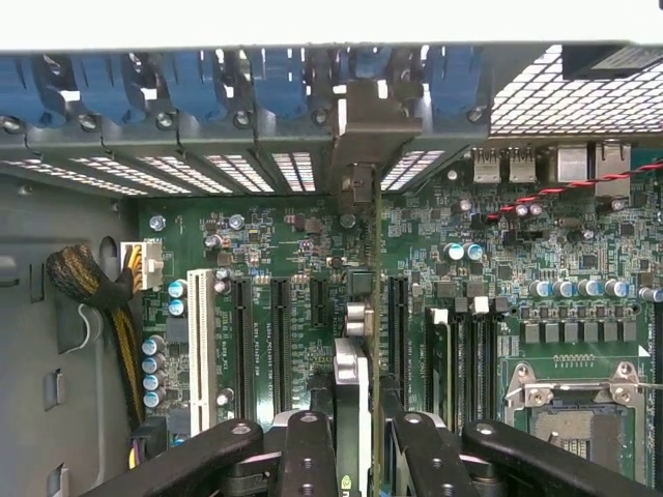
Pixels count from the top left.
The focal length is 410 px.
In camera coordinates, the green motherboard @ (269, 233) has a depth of 0.215 meters.
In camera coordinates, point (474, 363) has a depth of 0.214 meters.
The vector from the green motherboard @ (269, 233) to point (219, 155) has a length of 0.095 meters.
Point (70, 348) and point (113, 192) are 0.070 meters apart.
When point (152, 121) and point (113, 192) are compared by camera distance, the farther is point (113, 192).
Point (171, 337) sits 0.210 meters from the camera.
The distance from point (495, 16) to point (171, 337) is 0.199 meters.
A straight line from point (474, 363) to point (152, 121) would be 0.188 meters long.
